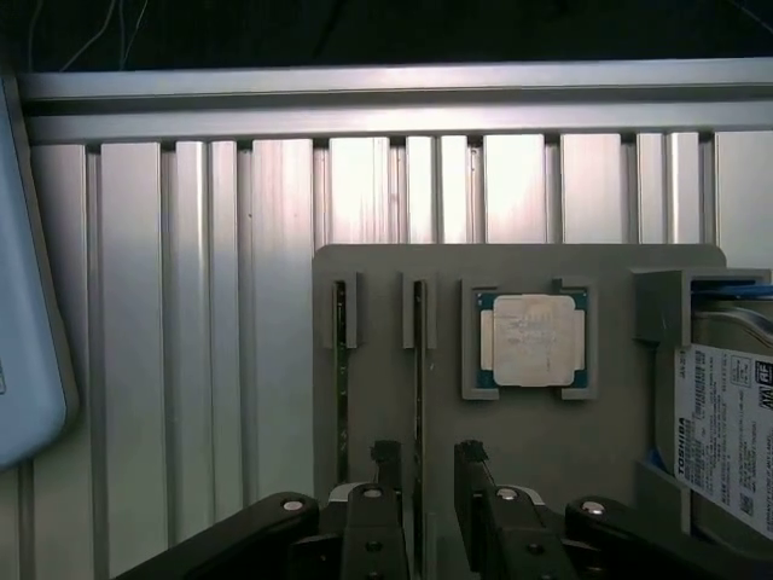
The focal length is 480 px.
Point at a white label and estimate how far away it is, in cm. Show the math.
Pixel: (722, 404)
Endpoints: (723, 349), (723, 506)
Span in pixels = 506 - 349 = 157 px
Physical span ≈ 6.0 cm
Depth = focal length × physical span / span in pixels = 480 × 6.0 / 157 = 18.3 cm
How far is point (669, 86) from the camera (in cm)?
24.1
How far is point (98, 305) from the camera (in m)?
0.247
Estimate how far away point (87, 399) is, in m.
0.245
